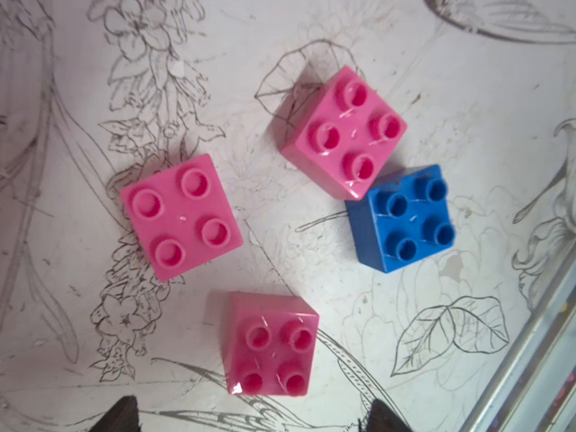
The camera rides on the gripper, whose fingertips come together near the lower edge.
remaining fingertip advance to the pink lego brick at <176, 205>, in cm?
3.4 cm.
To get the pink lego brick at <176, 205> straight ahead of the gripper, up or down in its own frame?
Up.
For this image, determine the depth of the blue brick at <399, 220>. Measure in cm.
11.7 cm.
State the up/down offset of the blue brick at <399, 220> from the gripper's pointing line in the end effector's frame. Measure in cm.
4.3 cm up.
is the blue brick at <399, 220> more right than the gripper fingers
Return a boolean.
True
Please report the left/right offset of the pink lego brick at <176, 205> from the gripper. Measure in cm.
2.6 cm left.
